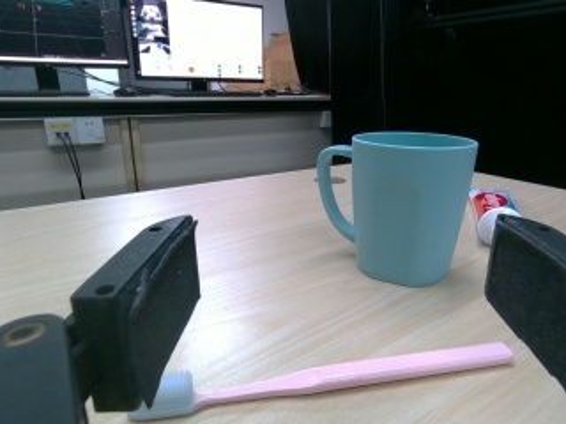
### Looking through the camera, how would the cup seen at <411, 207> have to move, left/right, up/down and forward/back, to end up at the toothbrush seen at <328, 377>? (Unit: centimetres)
5.8 to the left / 8.1 down / 7.0 back

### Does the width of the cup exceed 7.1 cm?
Yes

